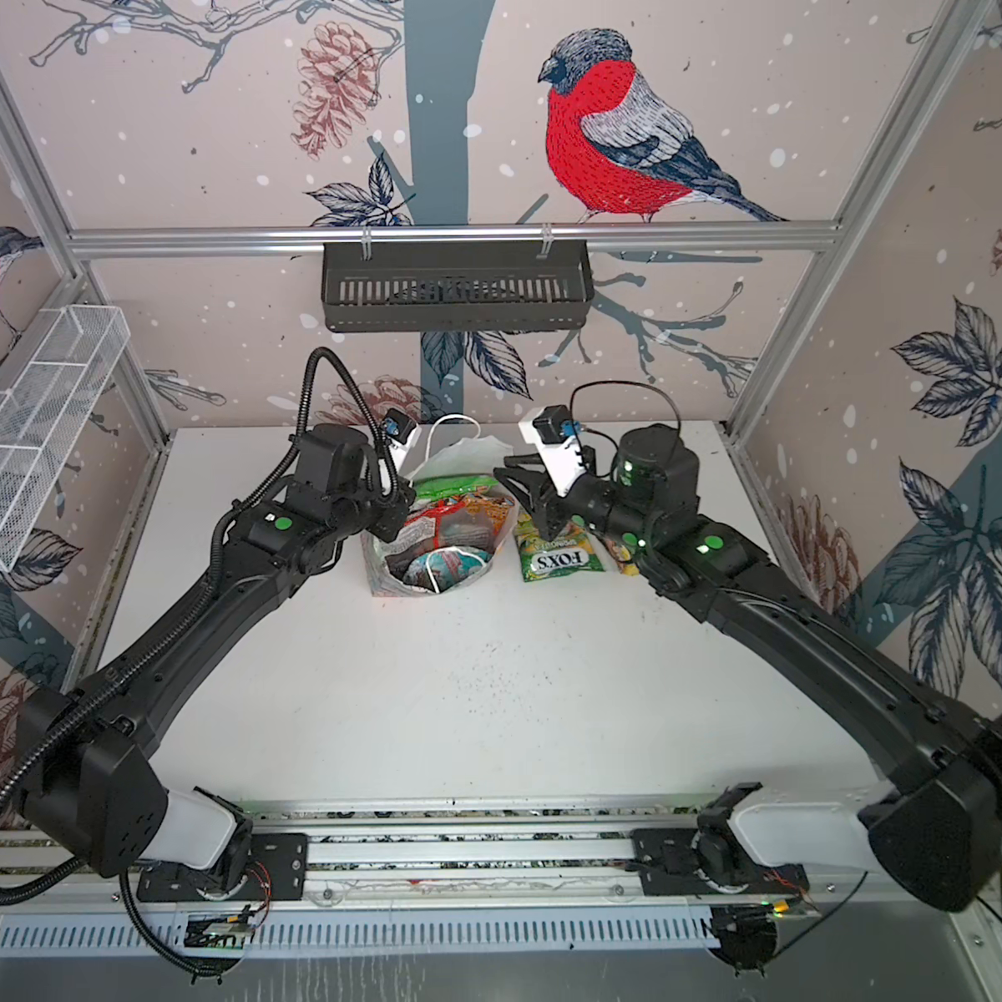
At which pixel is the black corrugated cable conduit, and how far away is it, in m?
(292, 447), 0.600 m
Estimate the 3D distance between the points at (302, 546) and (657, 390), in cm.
33.2
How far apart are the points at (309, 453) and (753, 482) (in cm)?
99.3
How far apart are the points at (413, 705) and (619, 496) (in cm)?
46.7
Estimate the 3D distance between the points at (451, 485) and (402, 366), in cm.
39.3
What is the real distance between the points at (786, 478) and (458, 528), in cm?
65.5
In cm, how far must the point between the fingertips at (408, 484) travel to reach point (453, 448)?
8.0
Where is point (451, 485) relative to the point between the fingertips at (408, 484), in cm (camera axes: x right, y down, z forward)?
5.9, 0.1, 5.7
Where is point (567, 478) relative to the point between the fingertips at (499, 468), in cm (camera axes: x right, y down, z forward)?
6.0, 1.4, -8.7
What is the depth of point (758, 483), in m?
1.205
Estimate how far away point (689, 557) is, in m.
0.543
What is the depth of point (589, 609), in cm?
98.2
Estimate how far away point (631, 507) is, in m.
0.583
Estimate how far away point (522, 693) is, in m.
0.894
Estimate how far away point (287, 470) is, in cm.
60.6
